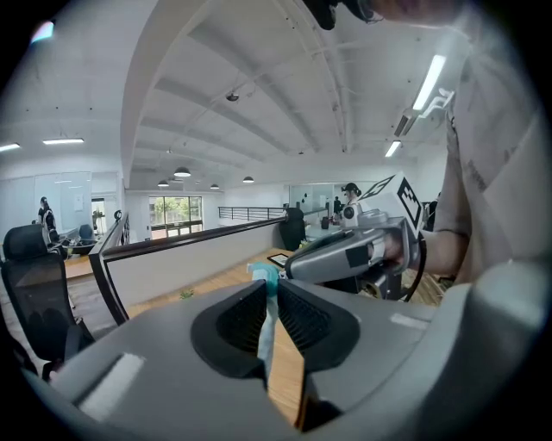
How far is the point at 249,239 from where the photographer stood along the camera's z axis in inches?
42.59

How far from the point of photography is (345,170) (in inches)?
191.91

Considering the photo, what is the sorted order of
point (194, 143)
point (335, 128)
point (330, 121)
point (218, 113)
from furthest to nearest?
point (194, 143) > point (335, 128) > point (330, 121) > point (218, 113)

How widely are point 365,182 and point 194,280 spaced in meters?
6.026

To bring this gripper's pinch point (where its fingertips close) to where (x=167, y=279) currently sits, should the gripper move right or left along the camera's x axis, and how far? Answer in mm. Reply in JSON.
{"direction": "left", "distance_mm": 549}

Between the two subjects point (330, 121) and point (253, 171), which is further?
point (253, 171)

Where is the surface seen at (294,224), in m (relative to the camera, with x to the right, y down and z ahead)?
(0.267, 0.072, 1.518)

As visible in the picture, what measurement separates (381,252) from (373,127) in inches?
193.74

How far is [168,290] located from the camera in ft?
1.723

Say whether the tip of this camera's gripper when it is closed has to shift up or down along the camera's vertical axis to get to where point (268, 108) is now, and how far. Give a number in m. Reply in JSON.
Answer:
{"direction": "up", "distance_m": 3.073}

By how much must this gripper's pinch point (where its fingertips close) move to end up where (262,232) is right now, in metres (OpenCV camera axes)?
(-0.097, 0.079, 1.120)

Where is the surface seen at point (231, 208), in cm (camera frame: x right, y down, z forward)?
(-210.0, -49.5, 657.5)

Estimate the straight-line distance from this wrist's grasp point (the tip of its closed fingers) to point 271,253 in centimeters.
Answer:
108.8

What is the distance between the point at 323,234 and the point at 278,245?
2.574ft

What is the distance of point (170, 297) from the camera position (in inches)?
19.35

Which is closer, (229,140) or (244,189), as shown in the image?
(229,140)

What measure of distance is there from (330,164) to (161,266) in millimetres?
6152

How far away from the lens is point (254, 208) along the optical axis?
672.2 cm

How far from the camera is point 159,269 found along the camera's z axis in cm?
49.9

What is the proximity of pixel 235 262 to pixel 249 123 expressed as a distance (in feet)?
14.316

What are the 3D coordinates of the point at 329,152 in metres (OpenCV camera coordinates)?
(2.552, -2.893, 5.084)

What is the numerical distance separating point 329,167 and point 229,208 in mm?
5188

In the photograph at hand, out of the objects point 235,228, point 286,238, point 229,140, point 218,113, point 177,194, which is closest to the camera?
point 235,228

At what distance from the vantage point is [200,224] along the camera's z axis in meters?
6.325

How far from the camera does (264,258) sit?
1047mm

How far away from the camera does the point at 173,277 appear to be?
22.02 inches
